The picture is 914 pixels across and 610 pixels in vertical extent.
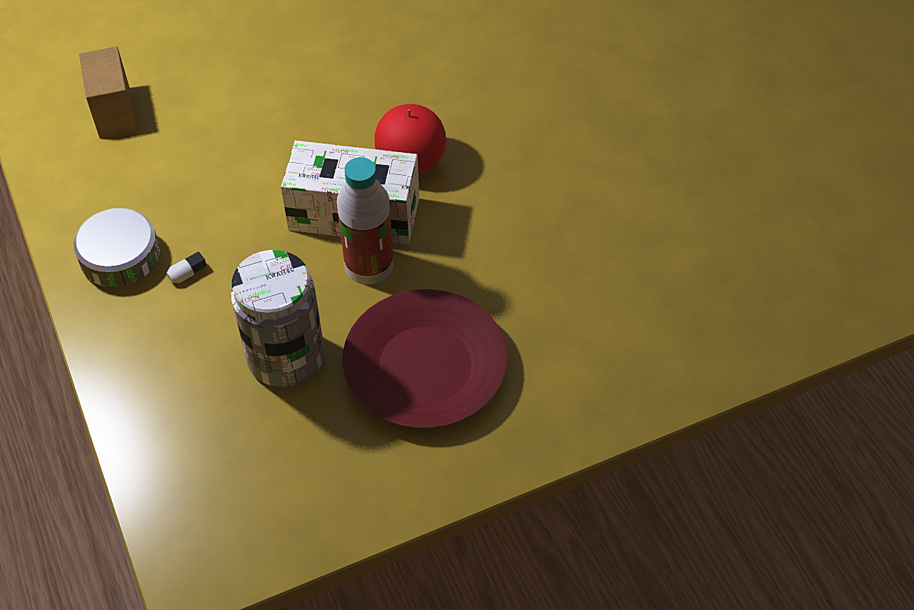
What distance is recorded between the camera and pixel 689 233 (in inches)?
55.27

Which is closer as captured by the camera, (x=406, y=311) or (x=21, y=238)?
(x=406, y=311)

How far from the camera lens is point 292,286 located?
3.941 ft

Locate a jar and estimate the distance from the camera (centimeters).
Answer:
(278,318), 119.6 centimeters

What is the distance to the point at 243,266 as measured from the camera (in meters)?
1.22

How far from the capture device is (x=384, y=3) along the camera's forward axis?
1617 mm

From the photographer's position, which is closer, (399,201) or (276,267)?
(276,267)

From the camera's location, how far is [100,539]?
1.94 metres

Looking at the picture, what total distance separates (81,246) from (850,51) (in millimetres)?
925

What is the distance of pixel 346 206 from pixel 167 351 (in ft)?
0.78

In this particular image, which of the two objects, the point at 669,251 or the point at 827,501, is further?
the point at 827,501

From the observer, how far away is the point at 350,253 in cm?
133.2

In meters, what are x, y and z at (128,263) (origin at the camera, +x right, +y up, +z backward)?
(-0.339, 0.042, -1.341)

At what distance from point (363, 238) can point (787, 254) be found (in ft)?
1.49

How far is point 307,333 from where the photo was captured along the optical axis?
1.24 m

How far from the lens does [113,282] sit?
4.442 ft

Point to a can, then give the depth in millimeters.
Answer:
(116,247), 1352 millimeters

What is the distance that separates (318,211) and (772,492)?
0.95 metres

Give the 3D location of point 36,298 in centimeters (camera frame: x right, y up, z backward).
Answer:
(-71.0, 1.0, -219.4)
